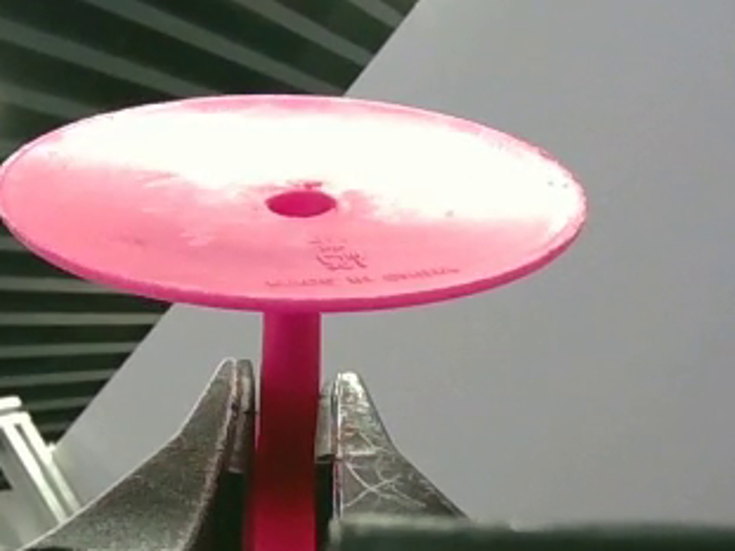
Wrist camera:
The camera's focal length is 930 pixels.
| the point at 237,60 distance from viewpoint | 103 inches |
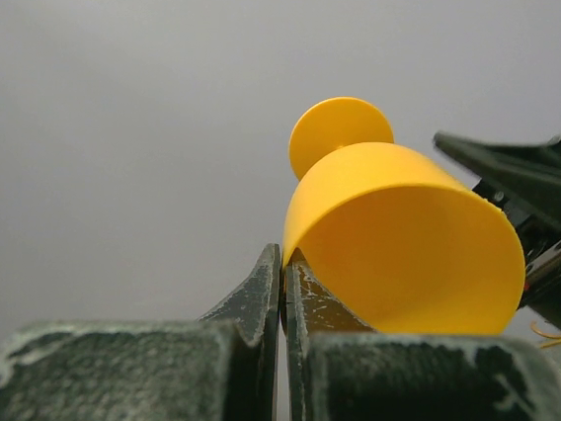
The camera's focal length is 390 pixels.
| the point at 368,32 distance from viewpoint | 26 inches |
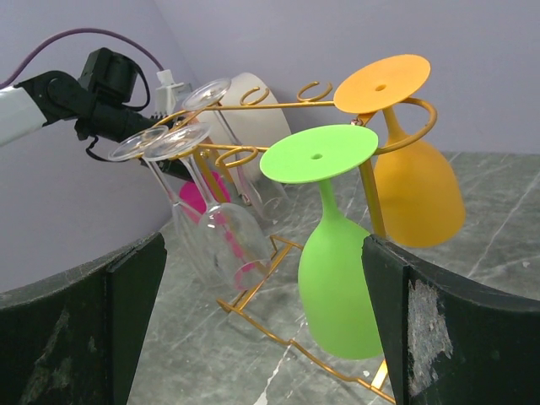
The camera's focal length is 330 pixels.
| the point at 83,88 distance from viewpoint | 18 inches |
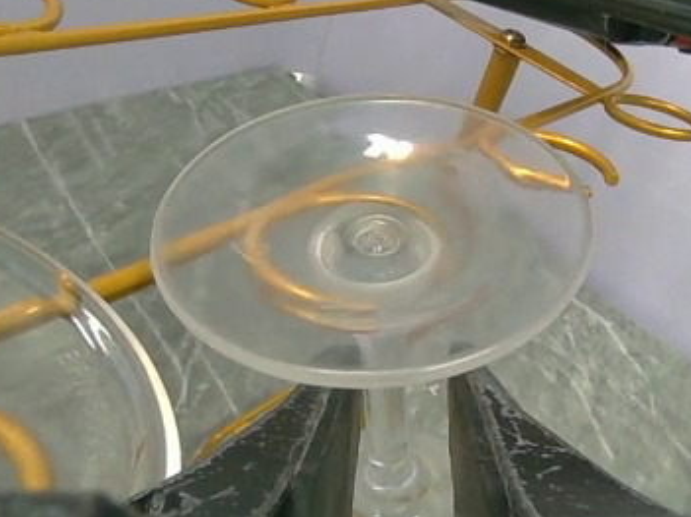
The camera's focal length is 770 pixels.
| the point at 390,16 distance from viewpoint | 34 inches |
